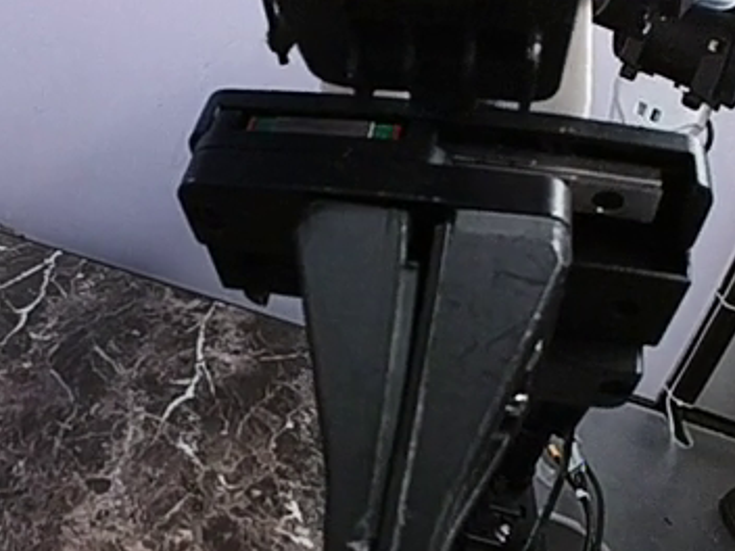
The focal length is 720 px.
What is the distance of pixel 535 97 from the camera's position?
0.093 m

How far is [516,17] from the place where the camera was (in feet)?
0.247

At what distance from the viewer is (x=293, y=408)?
0.580 metres

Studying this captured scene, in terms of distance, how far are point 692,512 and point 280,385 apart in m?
0.410

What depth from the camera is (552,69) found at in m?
0.086

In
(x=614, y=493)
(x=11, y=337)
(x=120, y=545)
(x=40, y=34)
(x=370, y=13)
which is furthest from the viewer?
(x=40, y=34)

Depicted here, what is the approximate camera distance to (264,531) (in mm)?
447

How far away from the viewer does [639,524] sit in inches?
22.56

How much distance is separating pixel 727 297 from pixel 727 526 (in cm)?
24.6

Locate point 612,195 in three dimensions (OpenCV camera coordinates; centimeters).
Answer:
(4.5, -1.5, 12.7)

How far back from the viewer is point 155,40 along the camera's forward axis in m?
0.675

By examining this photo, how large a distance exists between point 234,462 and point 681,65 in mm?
407

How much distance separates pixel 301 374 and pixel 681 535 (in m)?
0.378

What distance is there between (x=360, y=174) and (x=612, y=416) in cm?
69.0

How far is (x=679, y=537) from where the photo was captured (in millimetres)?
574

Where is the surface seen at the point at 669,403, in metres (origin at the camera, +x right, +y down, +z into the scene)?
(0.351, 0.142, 0.771)

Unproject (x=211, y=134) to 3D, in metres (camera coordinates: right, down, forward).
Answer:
(-0.029, -0.027, 0.132)

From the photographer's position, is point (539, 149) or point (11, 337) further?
point (11, 337)

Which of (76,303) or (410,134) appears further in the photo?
(76,303)

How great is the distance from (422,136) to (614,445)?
0.634 metres

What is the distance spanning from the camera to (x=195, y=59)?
68.1 cm

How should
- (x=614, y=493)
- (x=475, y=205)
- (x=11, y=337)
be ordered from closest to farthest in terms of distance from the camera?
(x=475, y=205), (x=11, y=337), (x=614, y=493)

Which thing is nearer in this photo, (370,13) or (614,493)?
(370,13)
